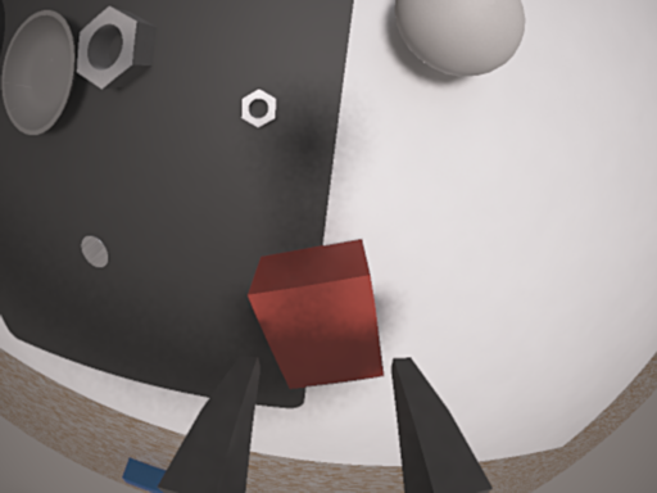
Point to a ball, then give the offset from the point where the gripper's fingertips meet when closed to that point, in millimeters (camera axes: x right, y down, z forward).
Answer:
(462,32), offset (49, -124, -40)

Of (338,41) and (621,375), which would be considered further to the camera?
(621,375)

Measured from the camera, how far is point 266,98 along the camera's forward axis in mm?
134

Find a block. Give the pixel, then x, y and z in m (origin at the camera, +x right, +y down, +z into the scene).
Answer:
(320,313), at (-0.004, 0.034, 0.156)

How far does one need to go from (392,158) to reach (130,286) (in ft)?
0.647

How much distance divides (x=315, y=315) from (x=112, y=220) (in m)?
0.145

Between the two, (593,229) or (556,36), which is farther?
(593,229)

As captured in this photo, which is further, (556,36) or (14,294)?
(14,294)

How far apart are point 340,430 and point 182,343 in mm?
183

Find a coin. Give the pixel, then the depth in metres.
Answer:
[95, 250], 0.178 metres

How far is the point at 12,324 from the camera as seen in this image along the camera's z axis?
0.226 meters

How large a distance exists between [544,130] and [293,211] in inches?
6.28

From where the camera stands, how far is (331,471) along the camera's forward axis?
1810 millimetres

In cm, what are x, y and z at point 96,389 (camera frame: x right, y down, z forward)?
(-27.3, 16.9, 26.9)

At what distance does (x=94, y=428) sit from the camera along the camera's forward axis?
1.724m

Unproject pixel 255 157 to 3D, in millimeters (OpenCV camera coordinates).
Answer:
(-38, -47, 156)

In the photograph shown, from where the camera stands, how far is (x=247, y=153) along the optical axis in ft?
0.507

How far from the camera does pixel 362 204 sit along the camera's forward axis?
0.171 meters

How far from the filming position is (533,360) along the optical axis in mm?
244

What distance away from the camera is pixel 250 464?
1762mm

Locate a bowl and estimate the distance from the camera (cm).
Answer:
[39,72], 11.5 cm

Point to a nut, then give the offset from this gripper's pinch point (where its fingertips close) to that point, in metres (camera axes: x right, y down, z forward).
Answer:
(249,109), offset (-0.037, -0.116, 0.014)
